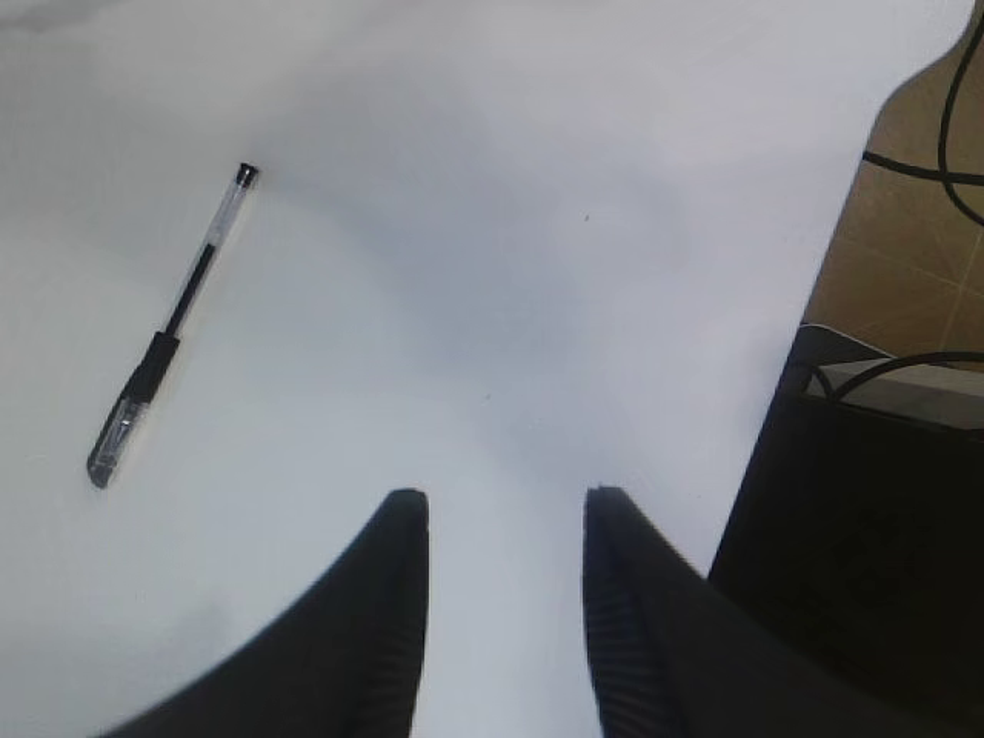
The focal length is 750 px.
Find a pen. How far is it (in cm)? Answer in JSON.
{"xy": [139, 392], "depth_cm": 32.0}
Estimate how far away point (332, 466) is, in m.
0.319
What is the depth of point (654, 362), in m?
0.324
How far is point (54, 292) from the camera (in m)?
0.334
